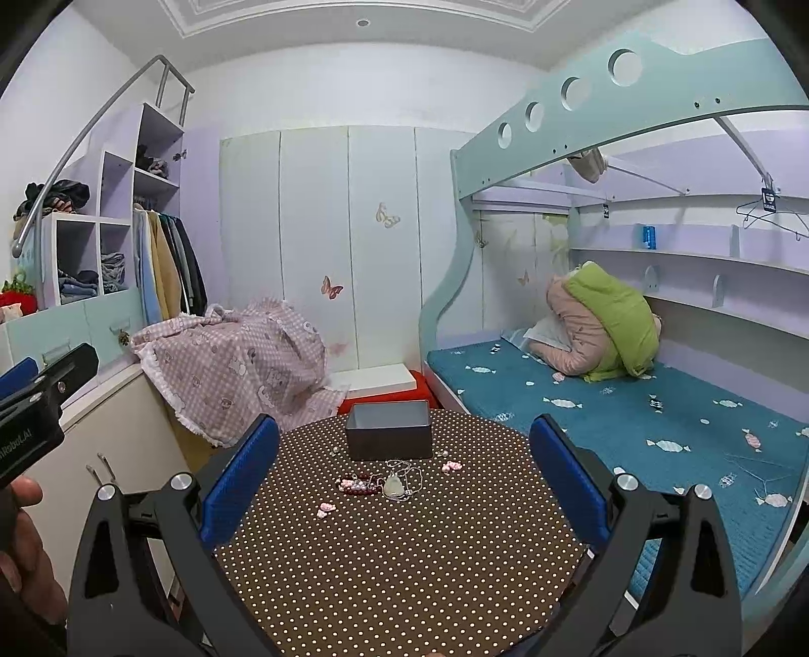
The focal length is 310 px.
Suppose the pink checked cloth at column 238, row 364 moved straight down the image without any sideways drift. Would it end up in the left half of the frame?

Yes

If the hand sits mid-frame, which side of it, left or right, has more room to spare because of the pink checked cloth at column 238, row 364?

Right

